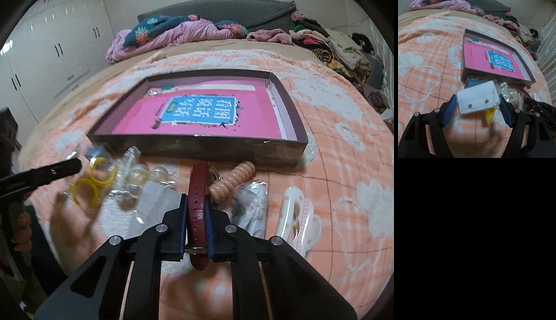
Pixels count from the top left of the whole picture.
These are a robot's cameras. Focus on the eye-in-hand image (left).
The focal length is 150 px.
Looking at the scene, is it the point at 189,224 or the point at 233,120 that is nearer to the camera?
the point at 189,224

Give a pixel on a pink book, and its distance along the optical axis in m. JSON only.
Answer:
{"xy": [256, 118], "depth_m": 0.209}

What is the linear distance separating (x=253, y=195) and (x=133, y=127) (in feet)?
0.709

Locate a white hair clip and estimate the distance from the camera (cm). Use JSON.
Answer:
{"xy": [293, 212], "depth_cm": 10.1}

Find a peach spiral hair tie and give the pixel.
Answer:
(234, 179)

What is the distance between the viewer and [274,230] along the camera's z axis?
11.6 centimetres

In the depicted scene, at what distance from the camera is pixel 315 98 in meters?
0.234

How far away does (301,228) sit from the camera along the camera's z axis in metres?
0.091

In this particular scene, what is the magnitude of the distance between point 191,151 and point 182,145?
0.040 ft

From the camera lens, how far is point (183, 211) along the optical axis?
0.095 meters

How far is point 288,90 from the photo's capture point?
26.3 cm

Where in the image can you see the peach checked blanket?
[332, 160]

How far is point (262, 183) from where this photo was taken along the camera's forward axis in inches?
5.23

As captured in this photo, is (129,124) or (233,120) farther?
(129,124)

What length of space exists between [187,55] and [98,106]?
48.4 centimetres

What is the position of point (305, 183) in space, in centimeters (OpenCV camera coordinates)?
(11.9, 2.3, 13.2)

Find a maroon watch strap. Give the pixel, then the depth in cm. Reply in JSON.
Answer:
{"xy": [198, 197], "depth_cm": 11.1}

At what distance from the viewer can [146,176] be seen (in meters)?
0.146

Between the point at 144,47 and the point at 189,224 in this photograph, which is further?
the point at 144,47

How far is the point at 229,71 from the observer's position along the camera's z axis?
280 mm

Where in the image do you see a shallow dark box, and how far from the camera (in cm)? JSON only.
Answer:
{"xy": [222, 150], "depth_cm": 15.4}

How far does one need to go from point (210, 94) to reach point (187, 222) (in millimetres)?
247

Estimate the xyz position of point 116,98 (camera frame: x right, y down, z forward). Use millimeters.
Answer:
(-218, -174, 350)
